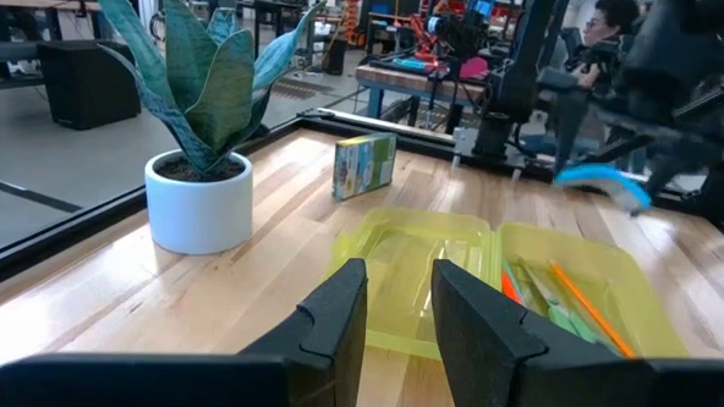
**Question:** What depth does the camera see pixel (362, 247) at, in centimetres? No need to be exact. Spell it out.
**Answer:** Forty-one centimetres

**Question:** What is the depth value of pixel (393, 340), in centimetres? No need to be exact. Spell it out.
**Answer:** Thirty centimetres

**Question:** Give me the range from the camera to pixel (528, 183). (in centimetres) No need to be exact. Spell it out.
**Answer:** Sixty-four centimetres

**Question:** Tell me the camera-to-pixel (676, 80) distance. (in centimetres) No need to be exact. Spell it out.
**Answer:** Thirty-two centimetres

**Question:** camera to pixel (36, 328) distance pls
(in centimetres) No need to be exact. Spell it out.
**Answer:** Twenty-seven centimetres

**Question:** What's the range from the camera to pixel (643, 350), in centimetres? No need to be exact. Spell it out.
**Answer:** Thirty-two centimetres

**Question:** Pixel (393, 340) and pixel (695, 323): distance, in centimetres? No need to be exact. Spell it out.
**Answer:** Thirty centimetres

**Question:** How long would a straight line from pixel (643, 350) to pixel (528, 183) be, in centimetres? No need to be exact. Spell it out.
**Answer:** Thirty-six centimetres

